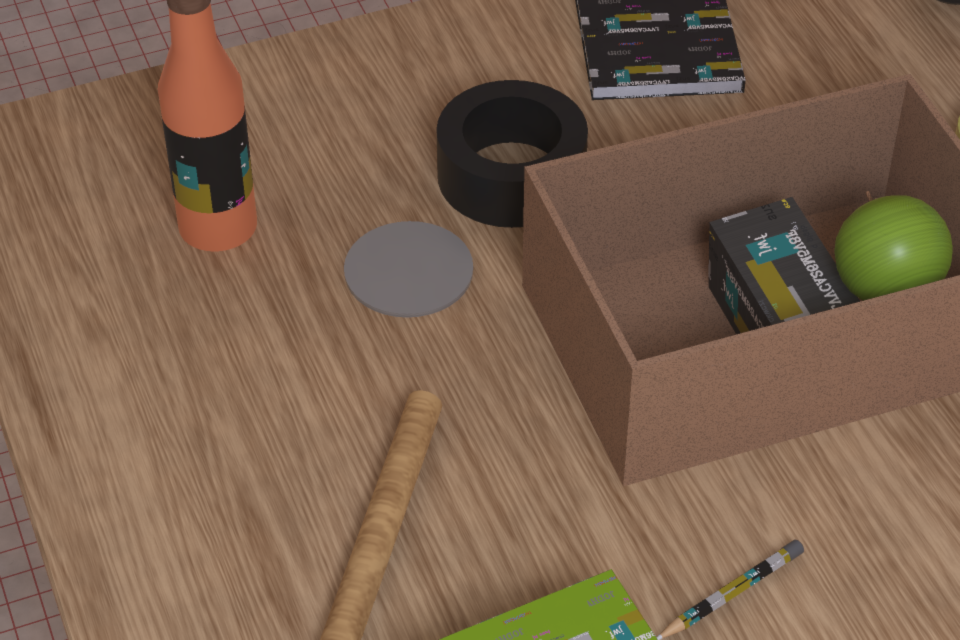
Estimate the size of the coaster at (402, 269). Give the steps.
Real size ≈ 9.5 cm
Edge pixels: (344, 269), (472, 269)
Size in pixels = 472 - 344 = 128 px
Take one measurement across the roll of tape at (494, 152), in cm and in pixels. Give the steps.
Real size ≈ 12.3 cm
Edge pixels: (451, 204), (550, 88)
Size in pixels = sqrt((550 - 451)^2 + (204 - 88)^2) = 153 px
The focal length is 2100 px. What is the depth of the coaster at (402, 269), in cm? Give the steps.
Distance from the camera = focal length * real size / size in pixels = 2100 * 9.5 / 128 = 155.9 cm
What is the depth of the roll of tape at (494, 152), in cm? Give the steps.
Distance from the camera = focal length * real size / size in pixels = 2100 * 12.3 / 153 = 168.8 cm
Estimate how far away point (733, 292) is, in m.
1.494
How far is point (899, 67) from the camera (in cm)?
172.4
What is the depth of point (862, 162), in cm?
157.8
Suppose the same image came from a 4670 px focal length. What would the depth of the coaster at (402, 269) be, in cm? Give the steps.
Distance from the camera = focal length * real size / size in pixels = 4670 * 9.5 / 128 = 346.6 cm
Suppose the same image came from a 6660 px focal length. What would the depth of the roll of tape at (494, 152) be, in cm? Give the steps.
Distance from the camera = focal length * real size / size in pixels = 6660 * 12.3 / 153 = 535.4 cm
